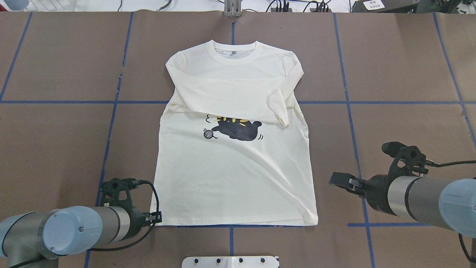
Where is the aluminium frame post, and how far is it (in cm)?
(232, 8), 99.1 cm
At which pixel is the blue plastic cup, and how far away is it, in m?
(14, 5), 1.079 m
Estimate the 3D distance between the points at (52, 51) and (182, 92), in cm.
54.1
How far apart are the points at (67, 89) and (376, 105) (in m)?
1.072
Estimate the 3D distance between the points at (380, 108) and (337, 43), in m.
0.293
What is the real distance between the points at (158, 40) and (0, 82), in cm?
56.2
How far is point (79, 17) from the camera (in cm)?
102.5
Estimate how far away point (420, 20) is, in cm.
103.1
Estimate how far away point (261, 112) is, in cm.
87.0
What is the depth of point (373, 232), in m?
0.756
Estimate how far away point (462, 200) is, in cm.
34.5
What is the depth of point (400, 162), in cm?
48.8
